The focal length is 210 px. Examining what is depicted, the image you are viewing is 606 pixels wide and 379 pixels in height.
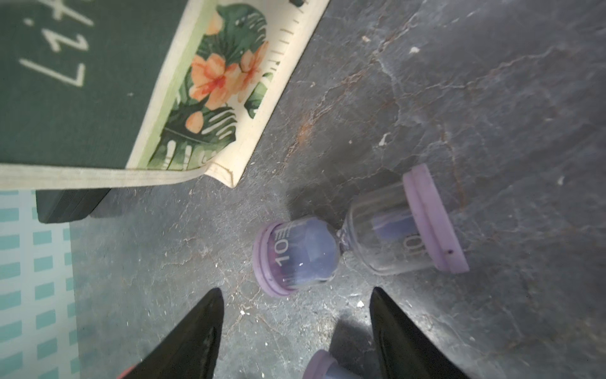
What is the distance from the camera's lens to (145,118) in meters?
0.112

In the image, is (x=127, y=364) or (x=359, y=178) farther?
(x=127, y=364)

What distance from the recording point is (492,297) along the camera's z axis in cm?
9.7

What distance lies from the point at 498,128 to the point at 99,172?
0.202 meters

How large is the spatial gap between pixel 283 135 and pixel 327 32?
71mm

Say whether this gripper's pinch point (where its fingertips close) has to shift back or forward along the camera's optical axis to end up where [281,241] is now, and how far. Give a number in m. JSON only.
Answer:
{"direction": "forward", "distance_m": 0.025}

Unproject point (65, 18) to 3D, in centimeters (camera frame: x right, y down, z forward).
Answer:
(-8.3, -5.5, 7.5)

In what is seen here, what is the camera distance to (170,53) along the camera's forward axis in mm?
99

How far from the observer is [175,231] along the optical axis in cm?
25.0

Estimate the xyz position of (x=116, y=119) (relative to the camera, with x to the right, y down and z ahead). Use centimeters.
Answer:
(-9.0, -3.0, 10.4)

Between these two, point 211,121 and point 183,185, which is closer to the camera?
point 211,121

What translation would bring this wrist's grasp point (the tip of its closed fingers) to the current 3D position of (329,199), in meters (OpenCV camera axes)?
(0.020, -0.041, 0.048)

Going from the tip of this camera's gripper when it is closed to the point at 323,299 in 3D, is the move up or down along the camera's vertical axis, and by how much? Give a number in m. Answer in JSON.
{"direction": "down", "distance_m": 0.023}

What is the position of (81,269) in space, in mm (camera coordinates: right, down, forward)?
(-471, 174, 460)

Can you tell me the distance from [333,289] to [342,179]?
68mm

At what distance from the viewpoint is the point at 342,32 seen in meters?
0.137

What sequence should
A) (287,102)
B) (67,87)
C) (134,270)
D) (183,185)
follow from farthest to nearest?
(134,270) > (183,185) > (287,102) > (67,87)

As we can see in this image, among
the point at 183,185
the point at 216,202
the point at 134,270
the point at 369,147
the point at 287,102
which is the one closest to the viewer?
the point at 369,147

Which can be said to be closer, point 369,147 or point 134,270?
point 369,147

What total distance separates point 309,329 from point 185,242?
166 millimetres

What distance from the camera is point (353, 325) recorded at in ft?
0.439

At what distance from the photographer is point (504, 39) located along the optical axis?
96mm

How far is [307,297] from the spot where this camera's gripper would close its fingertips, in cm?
6.2

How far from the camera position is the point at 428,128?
112 millimetres

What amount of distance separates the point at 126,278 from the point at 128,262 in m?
0.026

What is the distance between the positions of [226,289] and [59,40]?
0.619ft

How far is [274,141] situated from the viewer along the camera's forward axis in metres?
0.168
